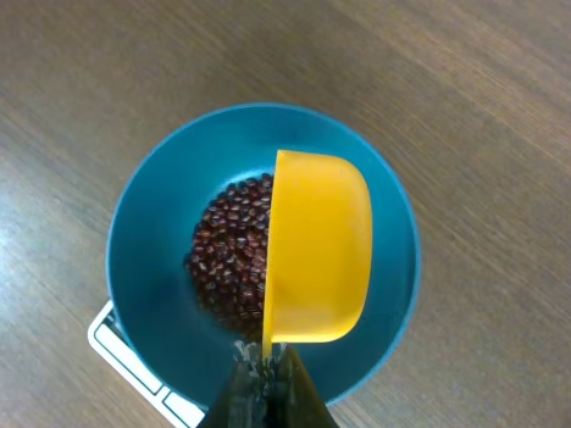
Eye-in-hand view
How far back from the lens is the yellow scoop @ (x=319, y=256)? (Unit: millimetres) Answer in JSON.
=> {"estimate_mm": 95}
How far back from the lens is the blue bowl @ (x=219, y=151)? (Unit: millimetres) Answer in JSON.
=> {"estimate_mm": 252}
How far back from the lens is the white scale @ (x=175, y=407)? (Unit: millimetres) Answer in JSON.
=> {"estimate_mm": 289}
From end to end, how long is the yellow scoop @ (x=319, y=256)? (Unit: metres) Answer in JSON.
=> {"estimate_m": 0.048}
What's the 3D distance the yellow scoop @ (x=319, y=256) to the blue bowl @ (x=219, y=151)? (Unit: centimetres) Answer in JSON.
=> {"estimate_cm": 17.1}
